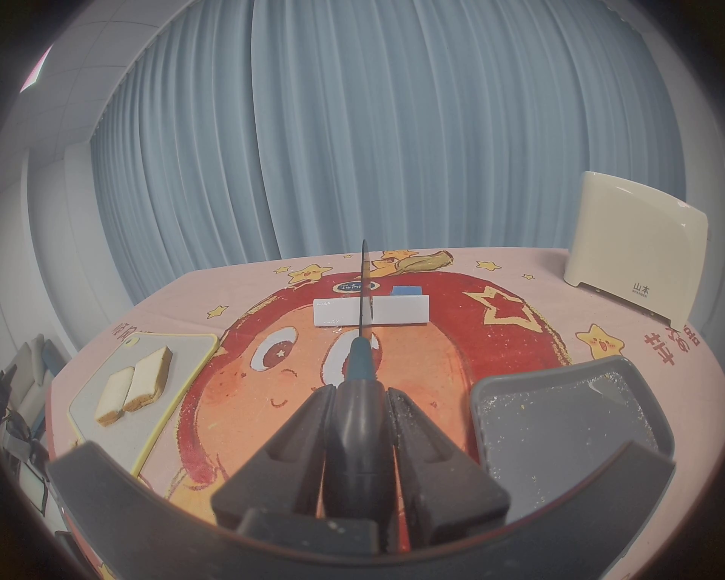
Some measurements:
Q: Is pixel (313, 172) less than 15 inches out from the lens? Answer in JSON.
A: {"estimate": false}
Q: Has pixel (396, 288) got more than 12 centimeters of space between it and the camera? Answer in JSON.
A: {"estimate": true}
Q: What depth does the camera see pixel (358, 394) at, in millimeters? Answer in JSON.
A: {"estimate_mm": 70}
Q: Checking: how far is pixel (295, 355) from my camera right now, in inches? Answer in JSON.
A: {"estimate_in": 6.6}
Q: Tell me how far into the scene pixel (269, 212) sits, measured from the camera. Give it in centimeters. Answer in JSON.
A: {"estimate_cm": 90.4}
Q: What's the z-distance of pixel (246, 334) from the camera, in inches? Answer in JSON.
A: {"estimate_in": 8.0}
